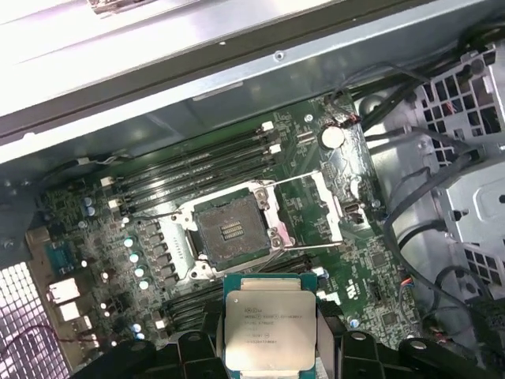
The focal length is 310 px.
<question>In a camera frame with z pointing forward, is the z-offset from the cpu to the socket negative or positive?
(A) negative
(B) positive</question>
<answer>(B) positive</answer>
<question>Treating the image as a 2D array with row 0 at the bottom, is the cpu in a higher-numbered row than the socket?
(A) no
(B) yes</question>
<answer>(A) no</answer>
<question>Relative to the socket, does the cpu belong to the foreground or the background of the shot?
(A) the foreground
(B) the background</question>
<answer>(A) the foreground</answer>
